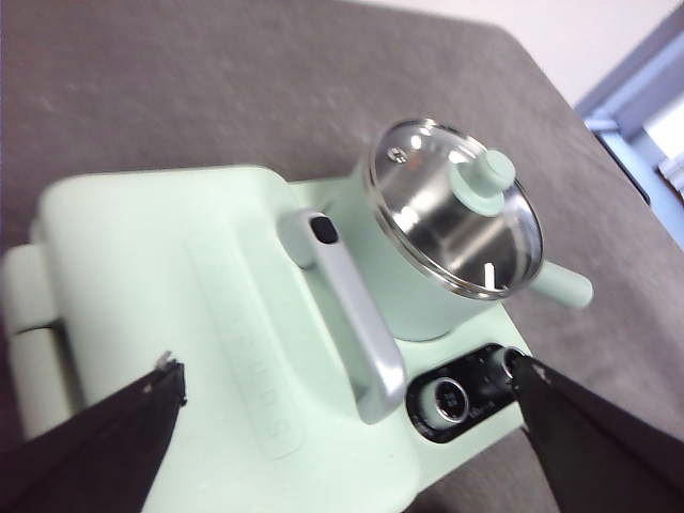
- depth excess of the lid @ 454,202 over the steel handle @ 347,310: 50 mm.
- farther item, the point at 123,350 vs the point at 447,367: The point at 447,367.
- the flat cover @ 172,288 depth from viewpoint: 282 mm.
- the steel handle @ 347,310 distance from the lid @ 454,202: 113 mm.
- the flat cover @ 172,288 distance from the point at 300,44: 460 mm.
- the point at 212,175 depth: 338 mm.
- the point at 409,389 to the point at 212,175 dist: 210 mm.
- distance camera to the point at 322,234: 303 mm.
